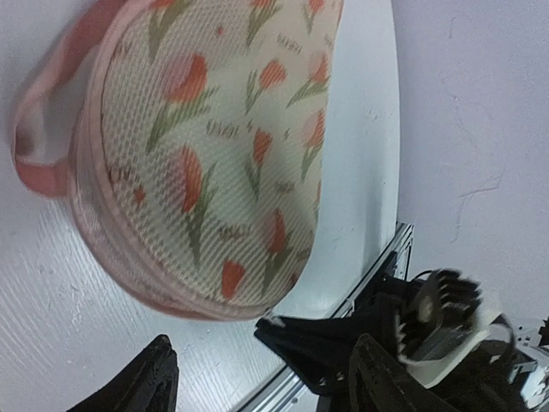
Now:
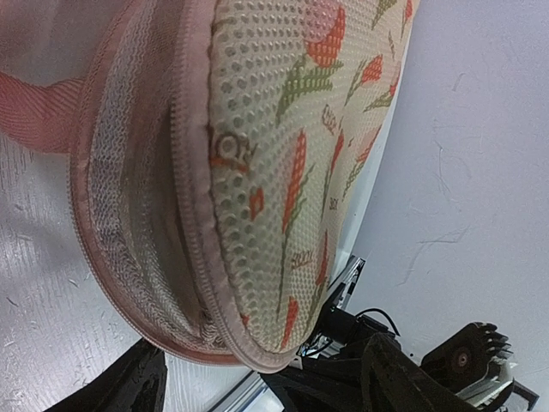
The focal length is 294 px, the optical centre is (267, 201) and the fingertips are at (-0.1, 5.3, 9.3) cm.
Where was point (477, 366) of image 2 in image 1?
[435, 314]
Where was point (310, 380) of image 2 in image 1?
[292, 337]
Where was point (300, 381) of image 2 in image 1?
[283, 338]
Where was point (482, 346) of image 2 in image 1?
[437, 293]
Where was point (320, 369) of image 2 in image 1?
[304, 327]
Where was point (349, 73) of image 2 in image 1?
[234, 89]
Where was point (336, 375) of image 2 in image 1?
[322, 333]
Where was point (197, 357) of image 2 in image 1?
[176, 313]
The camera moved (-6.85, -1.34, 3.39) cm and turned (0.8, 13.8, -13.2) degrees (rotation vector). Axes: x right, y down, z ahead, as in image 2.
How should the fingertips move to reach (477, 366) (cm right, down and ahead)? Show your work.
In image 1: (435, 314)
Lens distortion: too large to triangulate
Depth ≈ 10.4 cm
Right of the camera ≈ 10.5 cm
Down from the camera ≈ 8.2 cm
Offset = (right, down, depth) - fingertips = (10.5, 8.2, 10.4) - (-0.1, 5.3, 9.3) = (10.6, 2.9, 1.1) cm
Is that point where the fingertips would close? no
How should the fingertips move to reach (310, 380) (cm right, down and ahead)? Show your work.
In image 1: (292, 337)
Lens distortion: large, but it has little effect on this depth
With the camera's turn undone = (292, 337) rotated by (-0.8, -13.8, 13.2) degrees = (188, 339)
Disparity in x = 188 - 310 = -122 px
Pixels from centre = 188 - 267 = -79 px
Depth = (focal length * move right - pixels from centre * move ahead) / disparity = (294 * (-6.85) - (-79) * 3.39) / (-122) = (-2013.9 - (-267.81)) / (-122) = -1746.09 / (-122) = 14.3 cm
Right of the camera ≈ 2.4 cm
Down from the camera ≈ 10.1 cm
Offset = (right, down, depth) - fingertips = (2.4, 10.1, 14.3) - (-0.1, 5.3, 9.3) = (2.5, 4.8, 5.0) cm
Is that point where the fingertips would close? no
